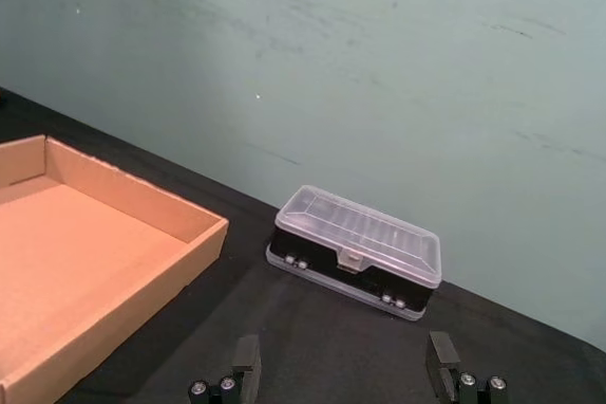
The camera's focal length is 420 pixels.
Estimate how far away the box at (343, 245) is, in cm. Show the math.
Physical size: about 15.2 cm
Edge pixels: (276, 219), (438, 283)
Apparent size = sqrt((438 - 276)^2 + (283 - 219)^2) = 174 px
Distance = focal length * physical size / apparent size = 420 * 15.2 / 174 = 36.7 cm
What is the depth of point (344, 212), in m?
0.414
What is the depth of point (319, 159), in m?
0.744
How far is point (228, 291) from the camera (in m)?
0.340
